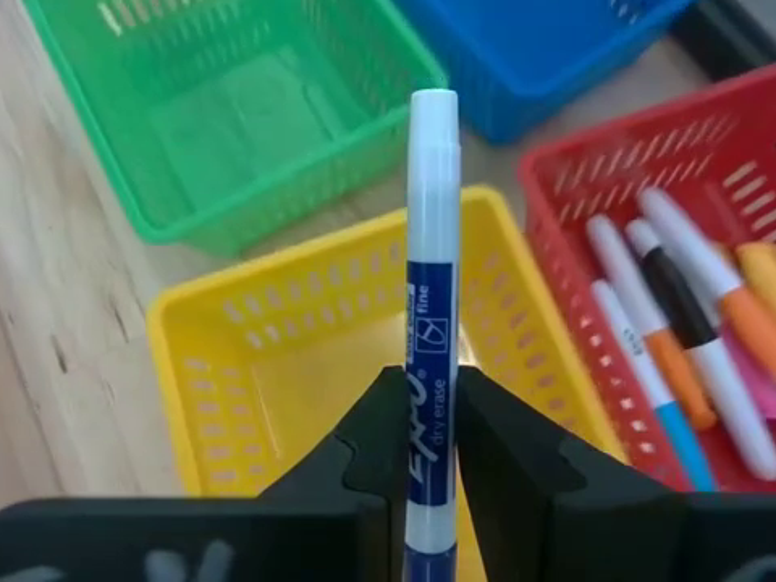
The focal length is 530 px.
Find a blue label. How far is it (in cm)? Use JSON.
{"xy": [430, 275], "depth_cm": 9.6}
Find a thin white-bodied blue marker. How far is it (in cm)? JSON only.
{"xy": [434, 151], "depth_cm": 9.4}
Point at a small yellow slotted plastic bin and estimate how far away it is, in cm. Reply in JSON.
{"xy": [275, 333], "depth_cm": 19.0}
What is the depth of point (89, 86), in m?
0.185
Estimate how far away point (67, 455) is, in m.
0.196
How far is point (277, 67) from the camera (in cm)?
24.4
